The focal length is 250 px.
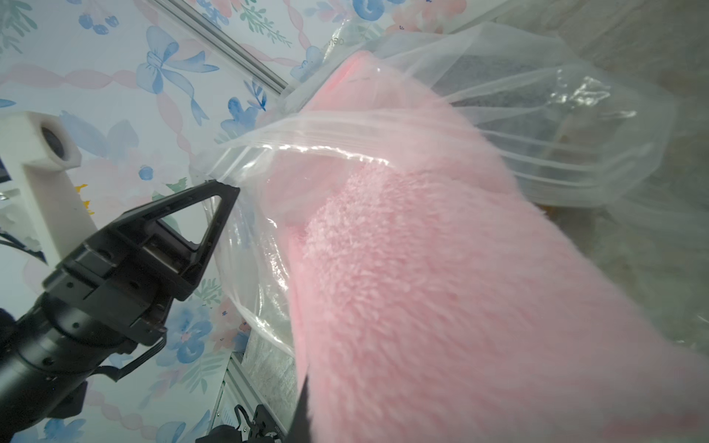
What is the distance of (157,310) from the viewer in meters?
0.166

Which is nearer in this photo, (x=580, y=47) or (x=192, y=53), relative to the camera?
(x=580, y=47)

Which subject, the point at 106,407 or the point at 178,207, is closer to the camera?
the point at 178,207

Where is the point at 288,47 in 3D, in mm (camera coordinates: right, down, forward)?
(-126, -407, 622)

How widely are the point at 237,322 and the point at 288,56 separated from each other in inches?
27.17

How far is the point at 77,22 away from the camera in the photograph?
1.604ft

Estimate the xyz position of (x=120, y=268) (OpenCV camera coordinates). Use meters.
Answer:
(-0.135, 0.027, 0.153)

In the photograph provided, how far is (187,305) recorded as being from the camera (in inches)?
24.72

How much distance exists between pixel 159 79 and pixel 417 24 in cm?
57.6

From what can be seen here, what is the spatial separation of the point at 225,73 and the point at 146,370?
2.343 ft

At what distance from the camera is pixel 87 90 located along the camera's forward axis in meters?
0.498

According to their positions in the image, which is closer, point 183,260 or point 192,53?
point 183,260

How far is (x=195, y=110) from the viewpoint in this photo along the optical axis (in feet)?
2.049

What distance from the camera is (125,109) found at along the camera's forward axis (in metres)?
0.537

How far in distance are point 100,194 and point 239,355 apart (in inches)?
19.11

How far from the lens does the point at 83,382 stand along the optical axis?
0.632ft

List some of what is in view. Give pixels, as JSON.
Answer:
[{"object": "vacuum bag", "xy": [567, 161]}]

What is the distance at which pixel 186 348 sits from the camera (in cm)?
62.7
